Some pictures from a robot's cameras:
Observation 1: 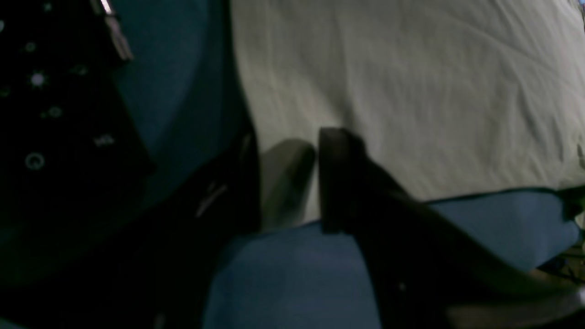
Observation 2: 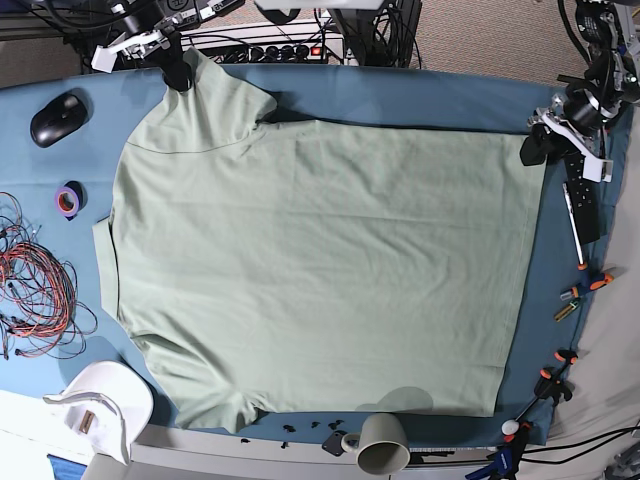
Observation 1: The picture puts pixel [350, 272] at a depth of 0.13 m.
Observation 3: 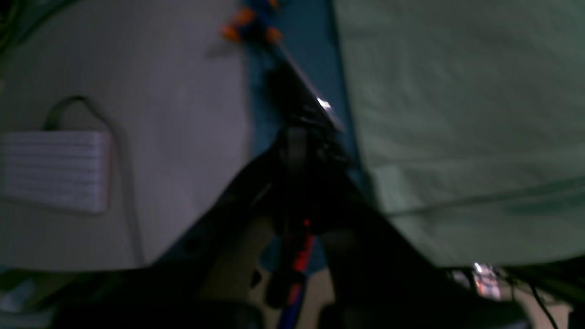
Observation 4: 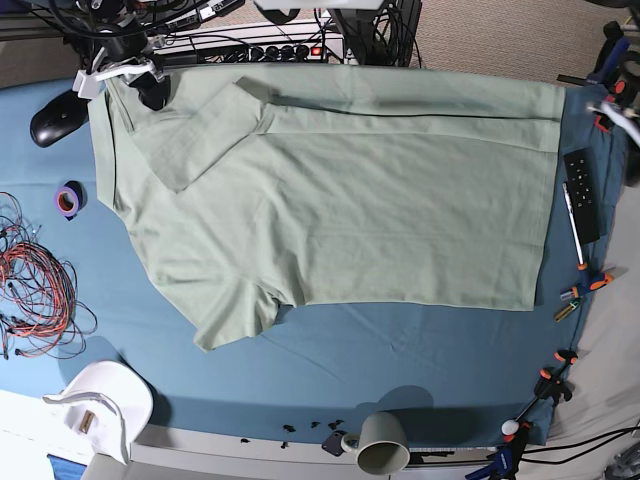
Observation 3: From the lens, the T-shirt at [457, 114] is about 0.25 m away.
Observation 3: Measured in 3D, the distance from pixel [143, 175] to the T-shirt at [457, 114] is 0.41 m.
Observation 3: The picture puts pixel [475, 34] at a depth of 0.25 m.
